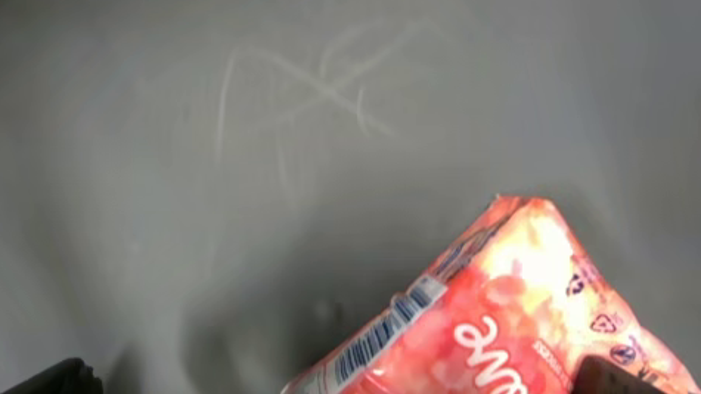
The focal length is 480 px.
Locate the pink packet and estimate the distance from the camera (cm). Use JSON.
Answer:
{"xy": [481, 347], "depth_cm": 9.1}

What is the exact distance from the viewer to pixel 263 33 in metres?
0.12

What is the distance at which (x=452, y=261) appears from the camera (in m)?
0.10

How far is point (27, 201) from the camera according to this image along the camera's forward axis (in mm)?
116

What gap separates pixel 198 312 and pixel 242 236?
2.2cm

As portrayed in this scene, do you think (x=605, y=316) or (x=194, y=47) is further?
(x=194, y=47)

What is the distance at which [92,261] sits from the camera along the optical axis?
0.388 ft

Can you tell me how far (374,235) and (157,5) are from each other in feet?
0.25

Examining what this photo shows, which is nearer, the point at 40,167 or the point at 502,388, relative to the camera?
the point at 502,388

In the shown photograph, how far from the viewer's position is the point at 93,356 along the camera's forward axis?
0.392 feet

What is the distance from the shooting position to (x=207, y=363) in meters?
0.12

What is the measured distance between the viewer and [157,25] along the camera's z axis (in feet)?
0.38

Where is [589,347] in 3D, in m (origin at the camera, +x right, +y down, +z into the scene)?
(0.047, 0.030, 0.095)

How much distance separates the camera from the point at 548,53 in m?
0.12

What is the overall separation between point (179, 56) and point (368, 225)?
0.201 ft

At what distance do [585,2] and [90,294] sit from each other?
142 mm

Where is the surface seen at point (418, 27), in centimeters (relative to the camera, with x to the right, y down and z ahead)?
(1.6, -4.1, 11.7)
